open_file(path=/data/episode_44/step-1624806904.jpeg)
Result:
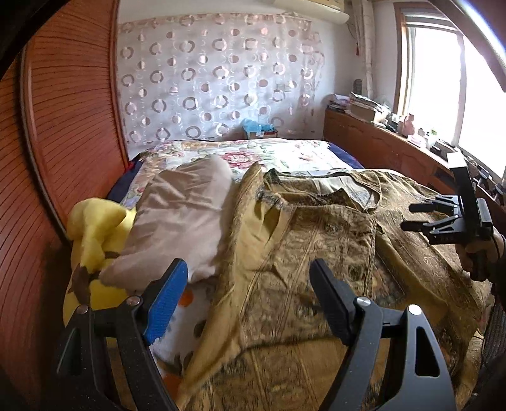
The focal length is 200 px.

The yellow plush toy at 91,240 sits 28.3 cm from the camera.
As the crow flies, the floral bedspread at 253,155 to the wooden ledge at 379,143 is 119.2 cm.
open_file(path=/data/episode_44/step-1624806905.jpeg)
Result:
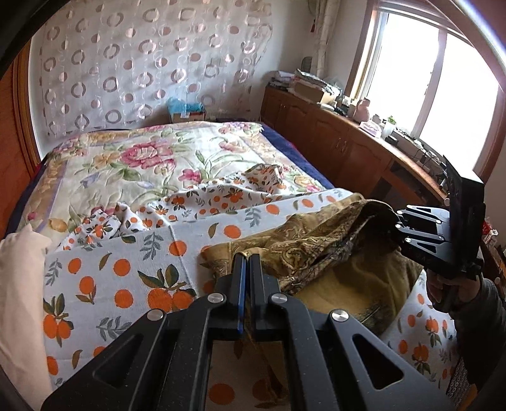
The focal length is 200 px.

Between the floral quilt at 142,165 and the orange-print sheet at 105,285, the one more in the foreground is the orange-print sheet.
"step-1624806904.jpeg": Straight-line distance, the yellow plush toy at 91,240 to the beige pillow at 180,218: 22.8 cm.
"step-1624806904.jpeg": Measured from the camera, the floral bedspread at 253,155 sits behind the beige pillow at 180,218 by 93.6 cm.
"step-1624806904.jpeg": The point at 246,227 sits 23.2 cm from the camera.
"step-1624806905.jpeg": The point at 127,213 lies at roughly 44.9 cm from the camera.
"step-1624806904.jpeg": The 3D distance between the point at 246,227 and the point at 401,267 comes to 21.1 cm.
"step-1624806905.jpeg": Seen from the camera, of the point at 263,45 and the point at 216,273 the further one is the point at 263,45.
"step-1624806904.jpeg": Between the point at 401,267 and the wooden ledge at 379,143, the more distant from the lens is the wooden ledge at 379,143.
